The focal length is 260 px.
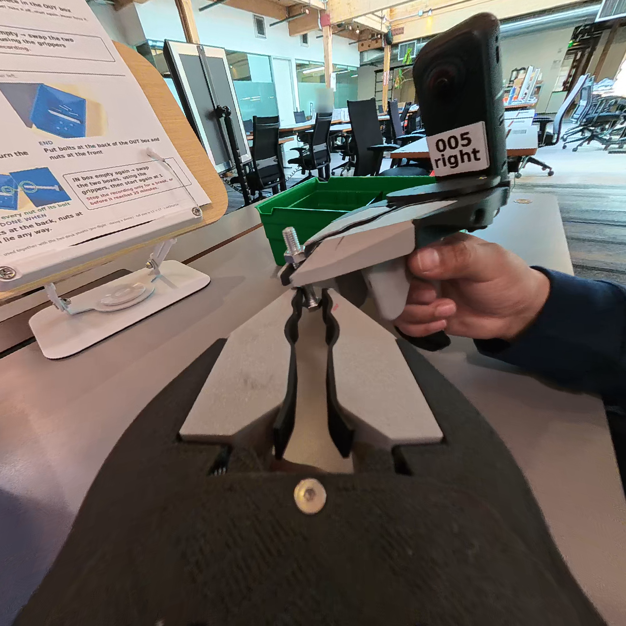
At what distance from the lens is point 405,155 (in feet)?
5.304

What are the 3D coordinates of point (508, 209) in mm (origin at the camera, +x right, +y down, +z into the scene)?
(426, -225, 571)

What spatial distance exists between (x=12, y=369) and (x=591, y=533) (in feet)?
1.769

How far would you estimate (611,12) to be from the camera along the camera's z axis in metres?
4.726

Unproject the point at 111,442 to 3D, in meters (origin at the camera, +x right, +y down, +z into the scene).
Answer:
(-0.171, 0.110, 0.223)

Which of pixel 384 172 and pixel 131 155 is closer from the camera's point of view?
pixel 131 155

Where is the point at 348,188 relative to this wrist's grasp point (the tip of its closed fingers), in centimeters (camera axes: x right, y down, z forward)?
(7.1, -23.2, 36.8)

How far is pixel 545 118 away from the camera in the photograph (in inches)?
123.85

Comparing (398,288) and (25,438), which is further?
(25,438)

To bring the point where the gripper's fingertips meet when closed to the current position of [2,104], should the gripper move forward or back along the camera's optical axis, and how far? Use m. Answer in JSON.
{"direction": "forward", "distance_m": 0.099}

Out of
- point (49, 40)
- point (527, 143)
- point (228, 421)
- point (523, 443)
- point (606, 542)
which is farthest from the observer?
point (527, 143)

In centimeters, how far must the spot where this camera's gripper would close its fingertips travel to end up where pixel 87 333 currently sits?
35.6

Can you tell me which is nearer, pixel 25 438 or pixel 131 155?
pixel 25 438

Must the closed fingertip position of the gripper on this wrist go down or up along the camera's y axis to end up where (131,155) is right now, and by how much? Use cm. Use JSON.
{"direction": "up", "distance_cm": 17.6}

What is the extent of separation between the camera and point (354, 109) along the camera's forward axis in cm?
204.5

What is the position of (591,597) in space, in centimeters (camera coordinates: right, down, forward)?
(14.0, 14.2, 13.1)

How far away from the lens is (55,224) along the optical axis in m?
0.262

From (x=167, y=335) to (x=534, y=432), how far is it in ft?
1.248

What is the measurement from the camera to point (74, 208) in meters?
0.274

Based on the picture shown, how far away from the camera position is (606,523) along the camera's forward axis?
15.3cm

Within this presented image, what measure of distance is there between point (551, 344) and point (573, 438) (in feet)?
0.226

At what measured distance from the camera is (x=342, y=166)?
4704 mm

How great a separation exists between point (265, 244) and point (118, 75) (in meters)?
0.304

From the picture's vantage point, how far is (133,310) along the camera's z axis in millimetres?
380

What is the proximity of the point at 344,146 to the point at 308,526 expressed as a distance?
5389 mm

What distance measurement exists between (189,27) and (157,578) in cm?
675.4

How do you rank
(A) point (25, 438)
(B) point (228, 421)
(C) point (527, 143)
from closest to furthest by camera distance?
(B) point (228, 421), (A) point (25, 438), (C) point (527, 143)
